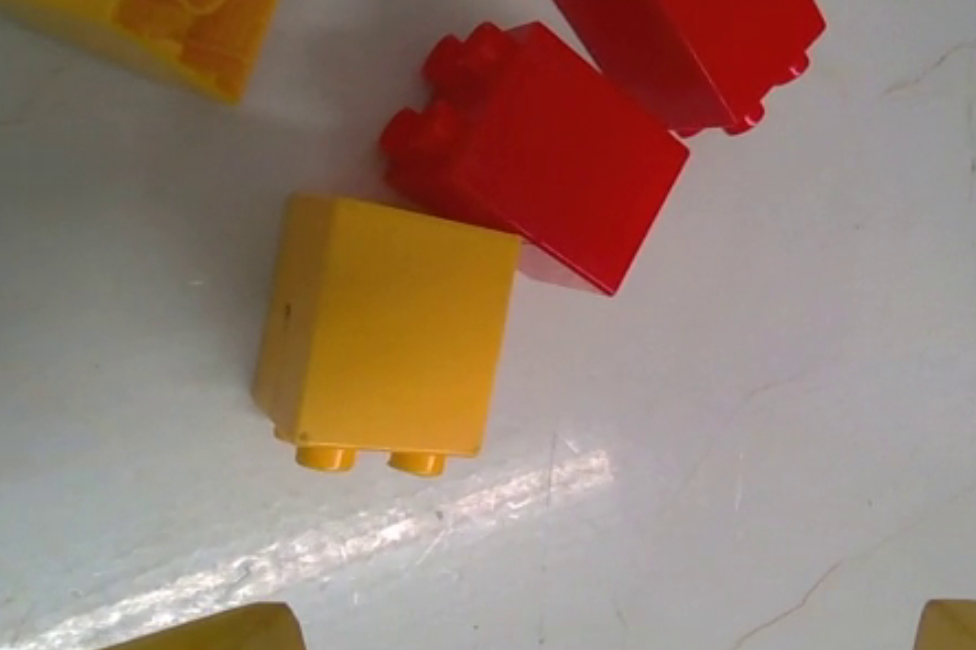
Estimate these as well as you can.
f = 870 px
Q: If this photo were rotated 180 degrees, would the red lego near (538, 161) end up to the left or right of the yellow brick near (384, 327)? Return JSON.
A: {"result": "left"}
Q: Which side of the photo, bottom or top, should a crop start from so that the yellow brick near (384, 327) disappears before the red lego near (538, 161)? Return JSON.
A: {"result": "bottom"}
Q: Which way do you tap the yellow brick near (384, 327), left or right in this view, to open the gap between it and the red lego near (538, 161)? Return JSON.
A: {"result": "left"}
